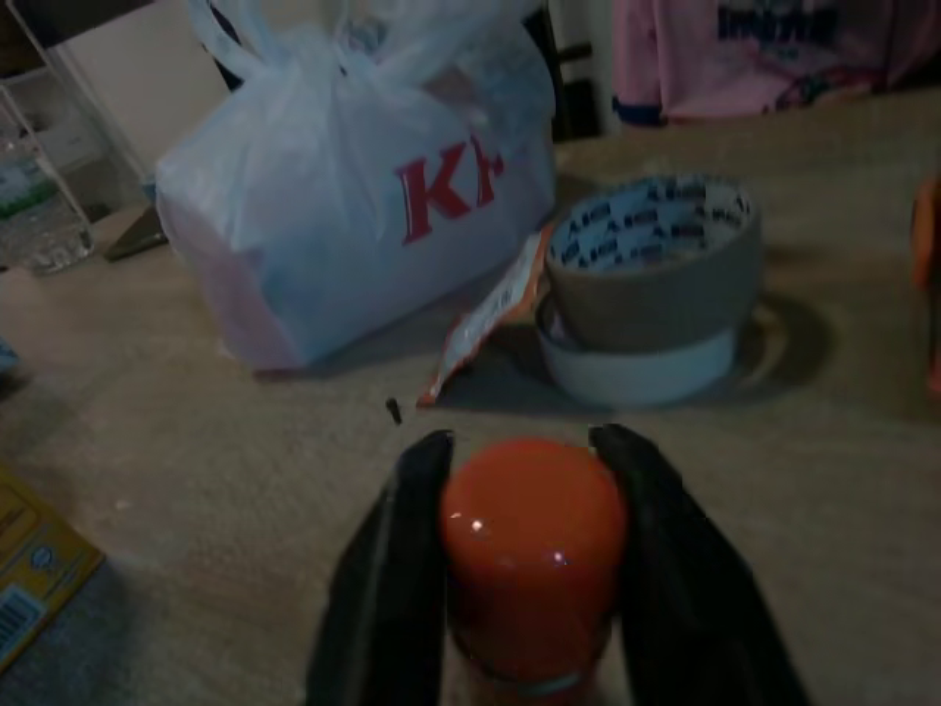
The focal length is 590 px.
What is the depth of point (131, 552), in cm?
23.0
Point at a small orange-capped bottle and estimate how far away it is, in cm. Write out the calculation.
Position in the image: (531, 543)
Edges: (448, 564), (617, 577)
Span in pixels = √((617 − 448)² + (577 − 564)²) = 169 px
Actual span ≈ 2.2 cm
Depth = focal length × actual span / span in pixels = 590 × 2.2 / 169 = 7.7 cm
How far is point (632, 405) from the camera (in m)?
0.214
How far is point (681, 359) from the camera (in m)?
0.202
